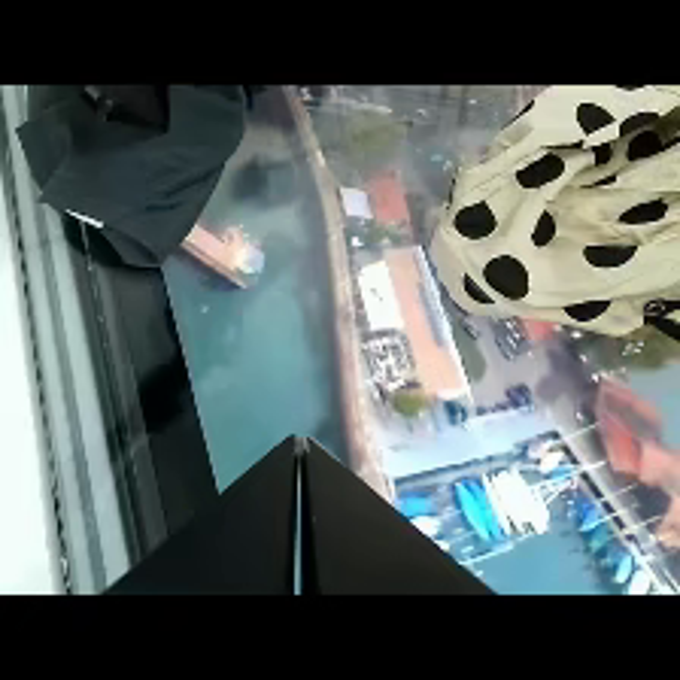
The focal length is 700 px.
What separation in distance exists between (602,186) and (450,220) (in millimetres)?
89

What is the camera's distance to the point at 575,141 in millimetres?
393

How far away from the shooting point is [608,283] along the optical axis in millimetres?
412

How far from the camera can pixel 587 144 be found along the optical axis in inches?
15.62

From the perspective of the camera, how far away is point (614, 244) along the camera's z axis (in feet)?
1.409

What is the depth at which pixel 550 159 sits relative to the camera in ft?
1.318

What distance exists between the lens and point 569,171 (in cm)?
39.7

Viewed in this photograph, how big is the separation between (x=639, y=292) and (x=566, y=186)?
78mm

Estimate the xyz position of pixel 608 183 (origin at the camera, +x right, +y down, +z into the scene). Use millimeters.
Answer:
(188, -116, 419)

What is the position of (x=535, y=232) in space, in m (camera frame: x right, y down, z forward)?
(0.143, -0.086, 0.415)

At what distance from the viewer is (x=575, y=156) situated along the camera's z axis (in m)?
0.401

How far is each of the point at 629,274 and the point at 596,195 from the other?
5.1cm

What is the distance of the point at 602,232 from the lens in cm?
42.7

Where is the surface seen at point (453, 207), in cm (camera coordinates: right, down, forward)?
(9.7, -10.3, 42.7)

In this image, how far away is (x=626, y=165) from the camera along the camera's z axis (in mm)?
425
